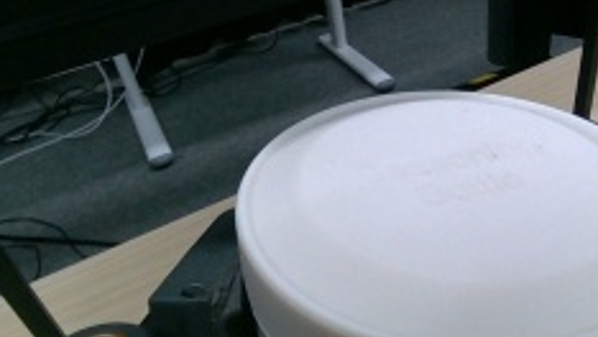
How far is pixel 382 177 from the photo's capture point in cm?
7.7

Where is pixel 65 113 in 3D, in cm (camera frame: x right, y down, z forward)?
(-77.2, -17.9, 202.7)

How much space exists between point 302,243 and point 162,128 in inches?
71.62

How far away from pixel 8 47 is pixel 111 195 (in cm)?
142.2

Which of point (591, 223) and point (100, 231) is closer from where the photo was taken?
point (591, 223)

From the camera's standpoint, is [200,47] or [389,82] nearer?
[389,82]

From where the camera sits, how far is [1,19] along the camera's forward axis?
0.715 feet

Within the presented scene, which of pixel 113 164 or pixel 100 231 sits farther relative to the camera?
pixel 113 164

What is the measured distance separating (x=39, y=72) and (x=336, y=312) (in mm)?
205

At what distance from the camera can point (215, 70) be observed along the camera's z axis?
2130 mm

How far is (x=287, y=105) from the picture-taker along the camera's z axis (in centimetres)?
181.5

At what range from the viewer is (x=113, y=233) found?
1441 millimetres

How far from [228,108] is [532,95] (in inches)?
57.55

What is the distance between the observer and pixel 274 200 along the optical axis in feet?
0.24

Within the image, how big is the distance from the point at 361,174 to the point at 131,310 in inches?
12.20

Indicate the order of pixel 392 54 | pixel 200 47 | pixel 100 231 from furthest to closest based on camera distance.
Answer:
pixel 200 47 → pixel 392 54 → pixel 100 231

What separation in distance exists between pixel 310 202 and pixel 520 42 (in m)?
1.38

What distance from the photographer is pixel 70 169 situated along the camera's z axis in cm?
172.7

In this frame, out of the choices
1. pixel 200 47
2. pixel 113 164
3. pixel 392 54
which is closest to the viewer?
pixel 113 164

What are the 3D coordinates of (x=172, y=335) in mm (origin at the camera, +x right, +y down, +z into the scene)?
(-16, 22, 73)

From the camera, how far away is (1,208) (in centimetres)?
162.5

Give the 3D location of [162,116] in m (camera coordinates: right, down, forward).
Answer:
(-0.429, -0.165, 1.898)

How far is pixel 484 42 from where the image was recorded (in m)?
1.94
